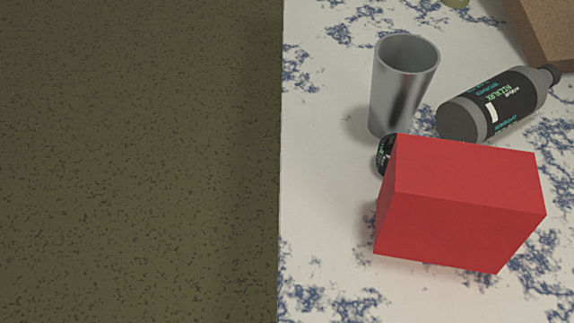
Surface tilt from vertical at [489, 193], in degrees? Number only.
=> 90
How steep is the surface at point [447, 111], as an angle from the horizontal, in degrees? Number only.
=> 90
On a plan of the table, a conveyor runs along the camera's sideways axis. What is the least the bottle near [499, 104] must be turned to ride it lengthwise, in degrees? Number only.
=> 33
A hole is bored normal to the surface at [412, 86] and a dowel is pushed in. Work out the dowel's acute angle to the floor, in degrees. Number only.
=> 6
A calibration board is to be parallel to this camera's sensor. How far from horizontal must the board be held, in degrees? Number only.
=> 39
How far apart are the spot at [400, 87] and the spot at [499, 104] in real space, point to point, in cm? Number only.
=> 12.7
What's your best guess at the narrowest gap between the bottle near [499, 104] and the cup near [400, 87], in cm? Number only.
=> 2.5
